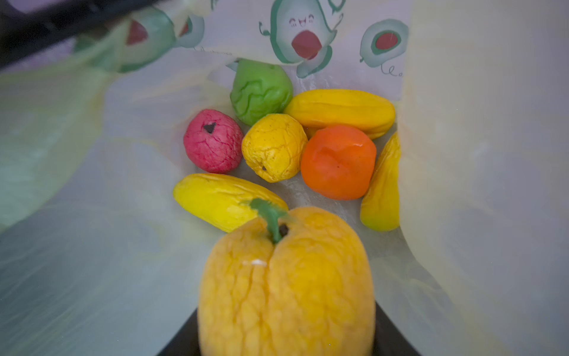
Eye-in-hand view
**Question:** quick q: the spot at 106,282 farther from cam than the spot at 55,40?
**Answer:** Yes.

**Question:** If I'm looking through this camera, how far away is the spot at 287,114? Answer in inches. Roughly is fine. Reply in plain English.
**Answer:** Somewhere near 9 inches.

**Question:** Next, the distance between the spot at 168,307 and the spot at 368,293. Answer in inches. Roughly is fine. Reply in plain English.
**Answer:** Around 10 inches.

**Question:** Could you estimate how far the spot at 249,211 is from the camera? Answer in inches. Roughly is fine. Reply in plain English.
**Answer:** Somewhere near 8 inches.

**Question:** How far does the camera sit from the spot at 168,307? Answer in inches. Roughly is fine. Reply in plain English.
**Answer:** It's about 9 inches away.

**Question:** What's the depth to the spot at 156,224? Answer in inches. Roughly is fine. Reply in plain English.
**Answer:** 10 inches from the camera.

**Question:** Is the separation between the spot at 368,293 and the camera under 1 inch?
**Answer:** No.

